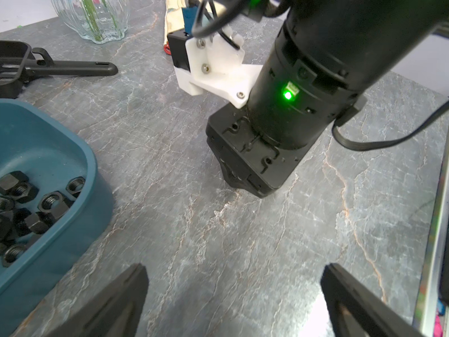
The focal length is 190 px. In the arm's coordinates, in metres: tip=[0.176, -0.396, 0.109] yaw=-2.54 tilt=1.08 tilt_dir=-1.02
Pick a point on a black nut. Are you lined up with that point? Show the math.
Black nut: at (54, 205)
Where the gripper would land if lowered straight down: (222, 287)
Error right in the picture ≈ -0.171 m
Error up in the picture ≈ 0.065 m
Picture right, in the arm's axes = (cos(yaw), sin(yaw)) = (cos(-2.54), sin(-2.54)) = (-0.824, -0.566)
Picture up, in the arm's axes = (-sin(yaw), cos(yaw)) = (0.566, -0.824)
Move = error right × picture right + error up × picture up = -0.171 × (-0.824, -0.566) + 0.065 × (0.566, -0.824) = (0.178, 0.043) m
Goal = tip + move = (0.176, -0.396) + (0.178, 0.043) = (0.354, -0.353) m
Distance to move = √(0.178² + 0.043²) = 0.183 m
Lined up (within 0.02 m)? 0.183 ≥ 0.02, so no
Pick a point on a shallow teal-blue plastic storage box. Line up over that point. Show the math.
Shallow teal-blue plastic storage box: at (11, 137)
Where the gripper would land if lowered straight down: (222, 287)
Error right in the picture ≈ -0.227 m
Error up in the picture ≈ 0.125 m
Picture right, in the arm's axes = (cos(yaw), sin(yaw)) = (cos(-2.54), sin(-2.54)) = (-0.824, -0.566)
Picture up, in the arm's axes = (-sin(yaw), cos(yaw)) = (0.566, -0.824)
Move = error right × picture right + error up × picture up = -0.227 × (-0.824, -0.566) + 0.125 × (0.566, -0.824) = (0.258, 0.025) m
Goal = tip + move = (0.176, -0.396) + (0.258, 0.025) = (0.434, -0.371) m
Distance to move = √(0.258² + 0.025²) = 0.259 m
Already lined up (within 0.02 m)? 0.259 ≥ 0.02, so no
